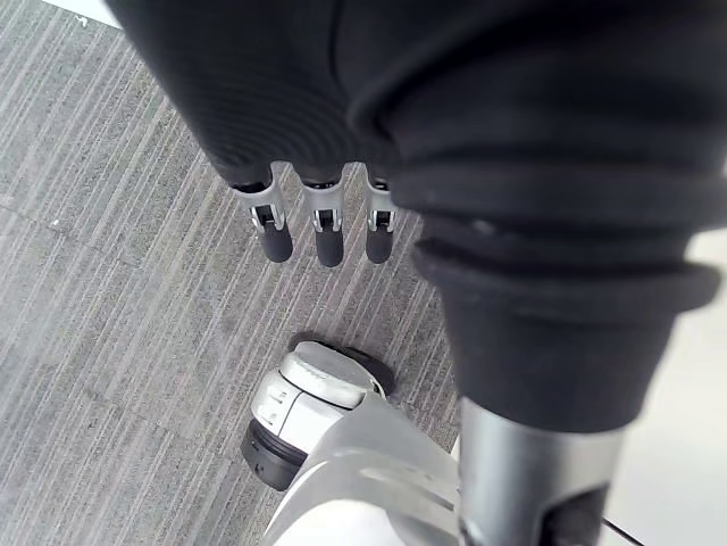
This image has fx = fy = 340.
If I'm looking through this camera, how far away is the floor near x=102, y=283, in m? -> approx. 0.623 m
Distance of point x=404, y=109 from camera < 0.1 m? -> yes
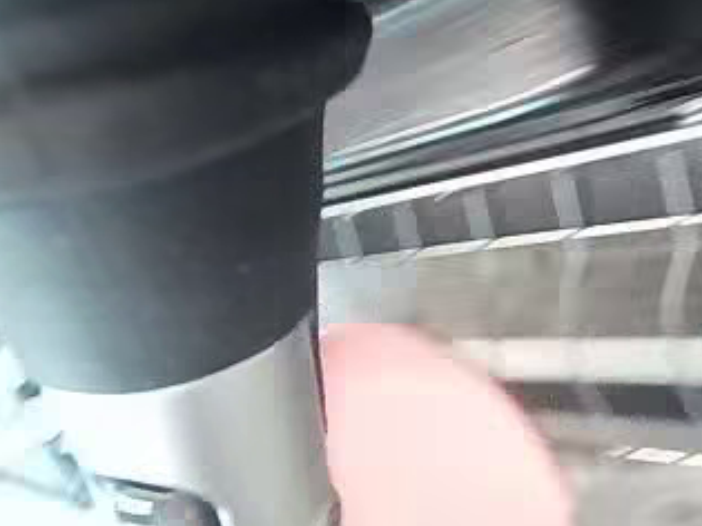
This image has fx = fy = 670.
If I'm looking through this camera, how far away is point x=101, y=255, in m? -> approx. 0.091 m
Distance of point x=139, y=259 from camera < 0.2 m? -> yes
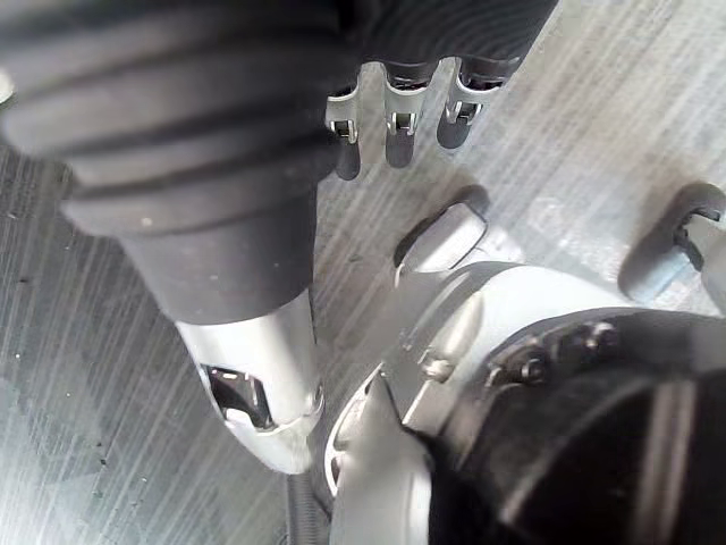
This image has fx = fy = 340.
If I'm looking through this camera, how far away is the wood-grain floor near x=635, y=92, in m? -> approx. 0.494 m
Distance of point x=675, y=357 from camera < 0.2 m? -> yes
